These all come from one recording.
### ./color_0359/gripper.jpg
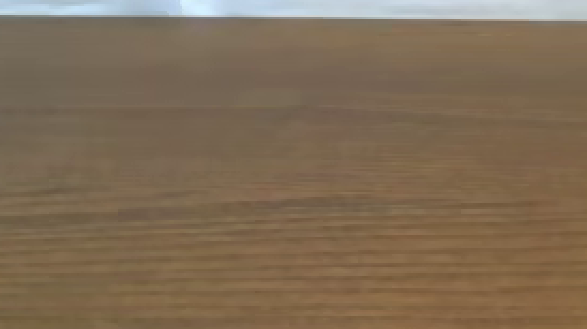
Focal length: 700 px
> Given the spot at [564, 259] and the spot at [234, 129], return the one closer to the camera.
the spot at [564, 259]
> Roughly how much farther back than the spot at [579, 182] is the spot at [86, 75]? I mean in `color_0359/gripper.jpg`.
17.3 cm
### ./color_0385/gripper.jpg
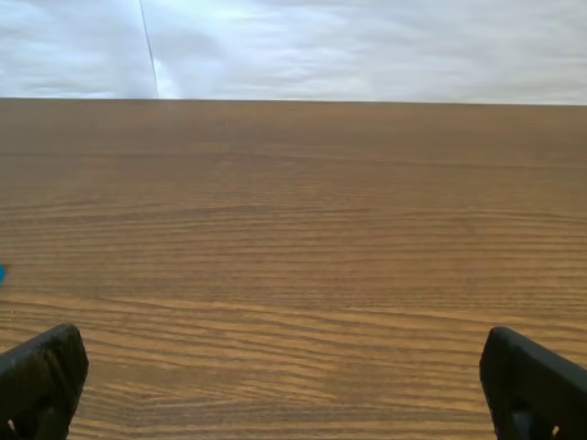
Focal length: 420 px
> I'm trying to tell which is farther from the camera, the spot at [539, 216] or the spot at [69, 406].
the spot at [539, 216]
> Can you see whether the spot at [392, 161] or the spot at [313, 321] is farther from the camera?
the spot at [392, 161]
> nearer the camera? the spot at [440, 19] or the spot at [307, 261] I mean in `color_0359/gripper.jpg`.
the spot at [307, 261]
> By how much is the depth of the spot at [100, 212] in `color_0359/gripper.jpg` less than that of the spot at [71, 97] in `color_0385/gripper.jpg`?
20.8 cm
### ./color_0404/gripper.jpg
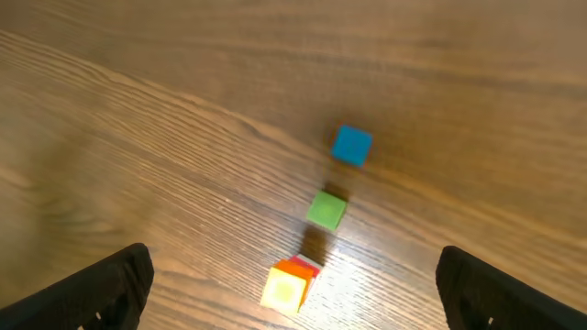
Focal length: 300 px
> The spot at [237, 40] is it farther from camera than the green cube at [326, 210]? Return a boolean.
true
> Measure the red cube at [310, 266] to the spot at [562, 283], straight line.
19.7 cm
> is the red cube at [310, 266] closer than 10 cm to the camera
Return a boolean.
false
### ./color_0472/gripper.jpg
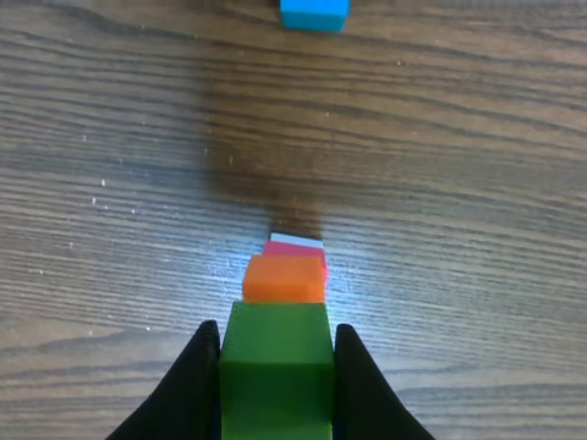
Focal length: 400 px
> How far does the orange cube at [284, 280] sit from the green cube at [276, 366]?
3.9 cm
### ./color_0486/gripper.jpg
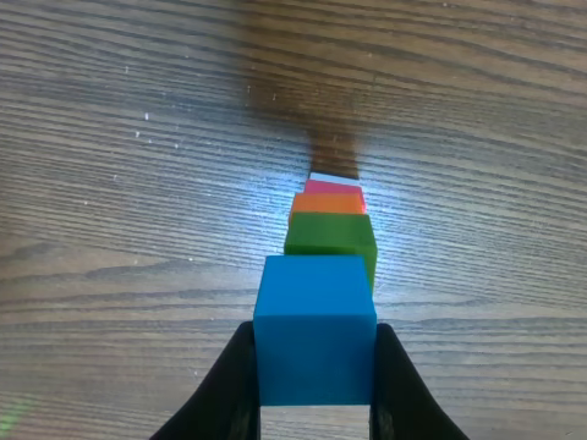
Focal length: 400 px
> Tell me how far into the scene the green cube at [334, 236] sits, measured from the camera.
11.7 cm
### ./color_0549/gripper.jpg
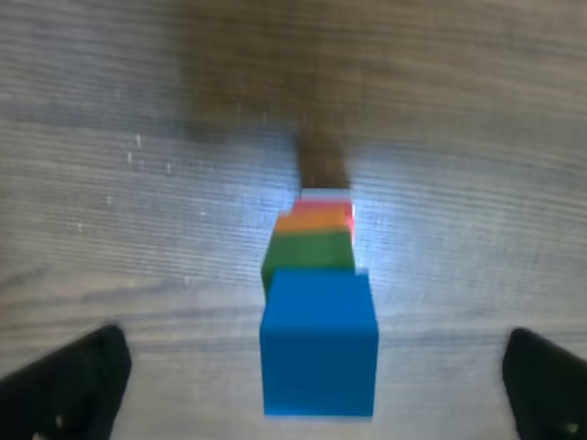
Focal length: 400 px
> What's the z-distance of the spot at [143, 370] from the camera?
25.4 cm
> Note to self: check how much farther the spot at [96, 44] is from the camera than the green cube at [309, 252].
5.7 cm
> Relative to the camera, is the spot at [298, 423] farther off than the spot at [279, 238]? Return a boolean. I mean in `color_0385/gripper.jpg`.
false
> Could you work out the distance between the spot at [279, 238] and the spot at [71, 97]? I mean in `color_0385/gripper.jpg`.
46.1 cm
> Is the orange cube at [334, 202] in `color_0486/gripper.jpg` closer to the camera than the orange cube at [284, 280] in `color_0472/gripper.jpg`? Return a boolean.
false
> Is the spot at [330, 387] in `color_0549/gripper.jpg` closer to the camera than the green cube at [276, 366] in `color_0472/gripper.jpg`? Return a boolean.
false
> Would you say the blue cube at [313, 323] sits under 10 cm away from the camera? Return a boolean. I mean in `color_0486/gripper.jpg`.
true
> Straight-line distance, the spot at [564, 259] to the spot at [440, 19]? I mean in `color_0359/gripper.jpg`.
31.3 cm
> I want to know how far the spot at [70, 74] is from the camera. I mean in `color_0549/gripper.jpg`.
19.7 cm
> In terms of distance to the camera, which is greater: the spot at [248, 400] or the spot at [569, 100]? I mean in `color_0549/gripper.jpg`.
the spot at [248, 400]
